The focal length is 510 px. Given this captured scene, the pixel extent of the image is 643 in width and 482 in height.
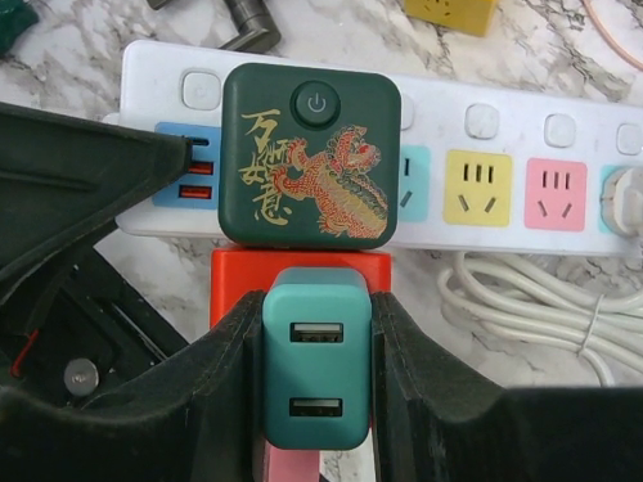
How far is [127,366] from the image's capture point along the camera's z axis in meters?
0.395

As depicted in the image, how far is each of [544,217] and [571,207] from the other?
1.3 cm

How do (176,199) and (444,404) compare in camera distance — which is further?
(176,199)

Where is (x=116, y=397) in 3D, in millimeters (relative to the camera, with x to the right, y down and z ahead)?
(-30, 23, 74)

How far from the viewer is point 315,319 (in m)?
0.120

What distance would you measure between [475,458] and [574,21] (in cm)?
36.6

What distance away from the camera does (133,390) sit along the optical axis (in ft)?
0.259

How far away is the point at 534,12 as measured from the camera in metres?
0.337

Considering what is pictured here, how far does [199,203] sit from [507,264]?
0.531ft

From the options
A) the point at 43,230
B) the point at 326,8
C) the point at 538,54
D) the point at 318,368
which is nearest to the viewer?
the point at 318,368

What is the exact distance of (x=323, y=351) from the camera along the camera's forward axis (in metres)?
0.120

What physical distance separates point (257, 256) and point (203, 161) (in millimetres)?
60

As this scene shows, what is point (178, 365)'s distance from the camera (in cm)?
9.0

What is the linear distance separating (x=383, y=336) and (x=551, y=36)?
313 millimetres

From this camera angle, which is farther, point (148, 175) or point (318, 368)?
point (148, 175)

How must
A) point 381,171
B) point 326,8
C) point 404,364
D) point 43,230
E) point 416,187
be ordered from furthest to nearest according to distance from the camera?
point 326,8
point 416,187
point 43,230
point 381,171
point 404,364

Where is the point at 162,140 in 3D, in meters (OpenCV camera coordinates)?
(-0.058, -0.036, 0.185)

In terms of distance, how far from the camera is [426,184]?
0.213 m

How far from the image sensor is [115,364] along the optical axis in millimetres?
397

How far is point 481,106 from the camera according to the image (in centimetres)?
21.5

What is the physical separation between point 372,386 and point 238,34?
30.9 cm

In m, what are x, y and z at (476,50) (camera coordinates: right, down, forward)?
(0.108, -0.133, 0.345)
